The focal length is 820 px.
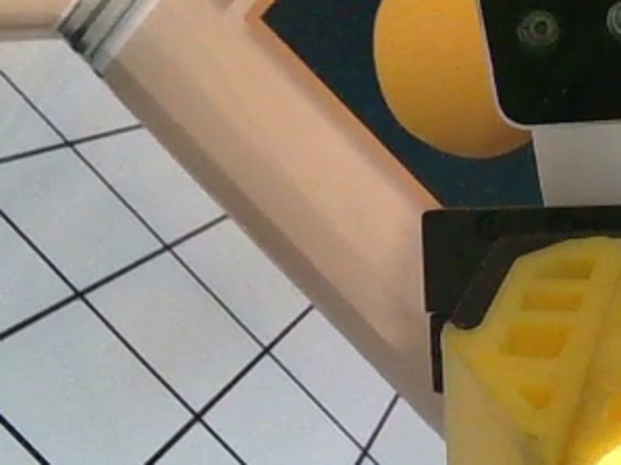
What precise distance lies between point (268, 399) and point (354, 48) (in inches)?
12.20

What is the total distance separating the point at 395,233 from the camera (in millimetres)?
731

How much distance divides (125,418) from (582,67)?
36.7 cm

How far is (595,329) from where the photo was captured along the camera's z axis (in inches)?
4.70

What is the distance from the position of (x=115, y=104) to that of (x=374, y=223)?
237 millimetres

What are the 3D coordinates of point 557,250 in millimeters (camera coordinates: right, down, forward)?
(45, 3, 147)

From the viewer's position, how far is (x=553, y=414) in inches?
4.09

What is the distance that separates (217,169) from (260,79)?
92mm

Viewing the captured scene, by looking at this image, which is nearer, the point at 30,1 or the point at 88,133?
the point at 88,133

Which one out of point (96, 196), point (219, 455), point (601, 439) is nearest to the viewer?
point (601, 439)

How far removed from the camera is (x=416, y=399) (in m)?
0.689

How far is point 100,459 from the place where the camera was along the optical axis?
438mm

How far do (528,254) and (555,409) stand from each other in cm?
4.8

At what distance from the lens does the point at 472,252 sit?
0.179 metres

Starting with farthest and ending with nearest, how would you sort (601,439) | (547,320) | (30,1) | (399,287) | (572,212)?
1. (399,287)
2. (30,1)
3. (572,212)
4. (547,320)
5. (601,439)

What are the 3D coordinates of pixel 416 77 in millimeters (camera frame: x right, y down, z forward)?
(90, -131, 688)

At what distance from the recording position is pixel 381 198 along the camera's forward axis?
0.728m

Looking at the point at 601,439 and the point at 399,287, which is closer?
the point at 601,439

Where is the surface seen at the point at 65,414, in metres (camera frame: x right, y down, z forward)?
(-0.123, 0.092, 0.444)

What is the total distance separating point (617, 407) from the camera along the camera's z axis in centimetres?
10.1

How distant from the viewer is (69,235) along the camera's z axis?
0.541 m

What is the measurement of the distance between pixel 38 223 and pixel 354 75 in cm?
29.7

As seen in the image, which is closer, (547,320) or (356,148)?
(547,320)
